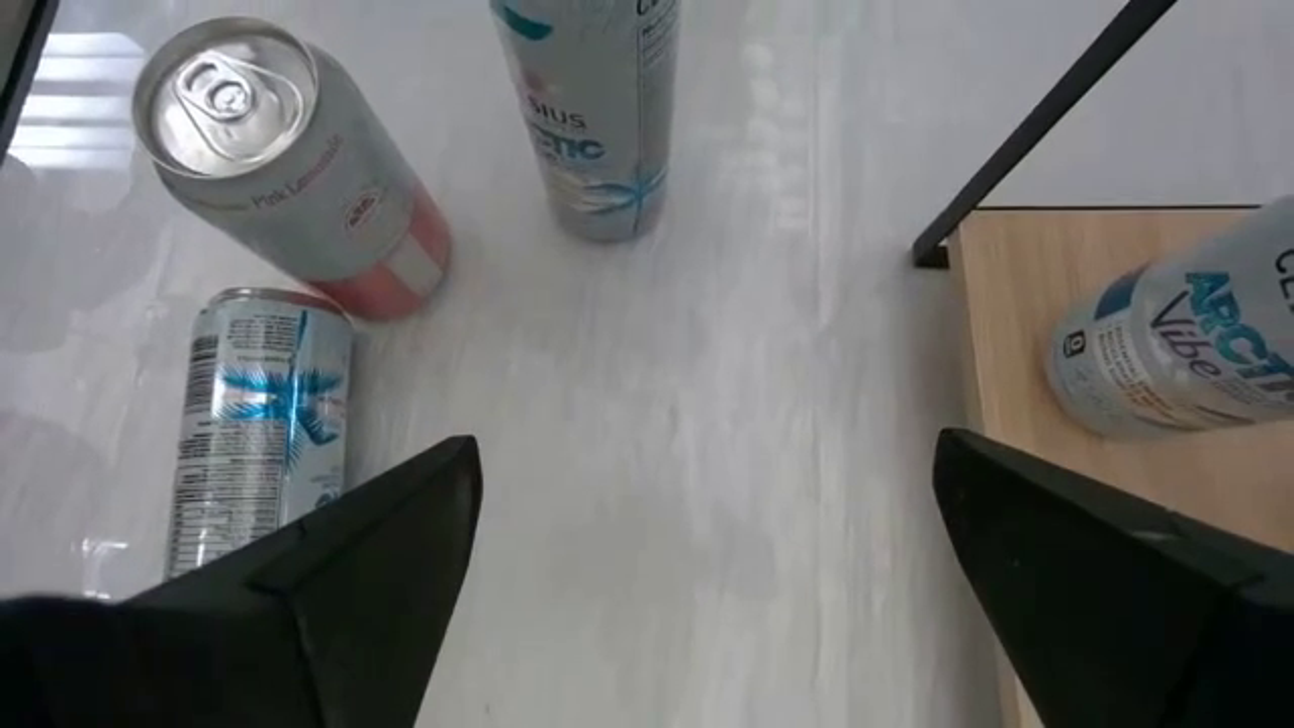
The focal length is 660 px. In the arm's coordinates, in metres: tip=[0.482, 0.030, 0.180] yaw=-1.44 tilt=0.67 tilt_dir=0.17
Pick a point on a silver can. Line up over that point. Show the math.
Silver can: at (1169, 354)
Spot straight below the gripper: (685, 536)
Gap right in the picture ≈ 0.139 m
Gap up in the picture ≈ 0.045 m
Picture right, in the arm's axes = (cos(yaw), sin(yaw)) = (cos(-1.44), sin(-1.44)) = (0.130, -0.991)
Picture up, in the arm's axes = (-sin(yaw), cos(yaw)) = (0.991, 0.130)
Move = gap right * picture right + gap up * picture up = 0.139 * (0.130, -0.991) + 0.045 * (0.991, 0.130) = (0.063, -0.132) m
New position = tip + move = (0.482, 0.030) + (0.063, -0.132) = (0.545, -0.102) m
Distance to move = sqrt(0.063^2 + (-0.132)^2) = 0.146 m
Lined up before moving (within 0.02 m)? 0.146 >= 0.02, so no
